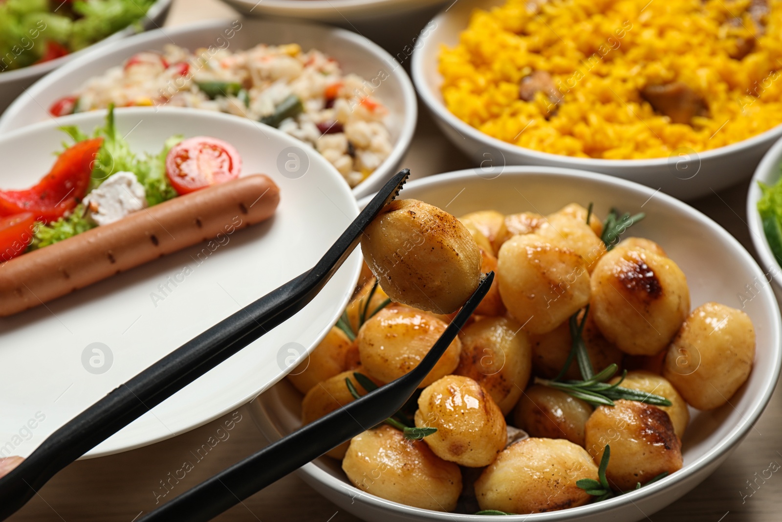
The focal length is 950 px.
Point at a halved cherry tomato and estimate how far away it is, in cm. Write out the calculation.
Position in the image: (202, 164)
Opposite edges: (166, 170), (240, 156)
Span in pixels = √((240 - 166)² + (170 - 156)²) = 75 px
Actual span ≈ 3.5 cm
Distance = focal length × actual span / span in pixels = 950 × 3.5 / 75 = 44.3 cm
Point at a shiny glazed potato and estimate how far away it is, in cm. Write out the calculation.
Position in the image: (536, 477)
Opposite edges: (475, 489), (596, 465)
Span in pixels = √((596 - 475)² + (489 - 465)²) = 123 px
Actual span ≈ 4.5 cm
Distance = focal length × actual span / span in pixels = 950 × 4.5 / 123 = 34.8 cm
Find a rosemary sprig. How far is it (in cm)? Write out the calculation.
Position in the image: (591, 379)
Opposite edges: (568, 354), (669, 404)
Span in pixels = √((669 - 568)² + (404 - 354)²) = 113 px
Actual span ≈ 4.4 cm
Distance = focal length × actual span / span in pixels = 950 × 4.4 / 113 = 37.0 cm
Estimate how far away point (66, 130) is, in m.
0.454
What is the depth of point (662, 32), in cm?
55.0
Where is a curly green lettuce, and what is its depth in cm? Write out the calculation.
Position in the image: (105, 170)
Opposite edges: (30, 246), (180, 135)
Span in pixels = √((180 - 30)² + (246 - 135)²) = 187 px
Actual span ≈ 8.6 cm
Distance = focal length × actual span / span in pixels = 950 × 8.6 / 187 = 43.7 cm
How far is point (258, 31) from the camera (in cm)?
61.2
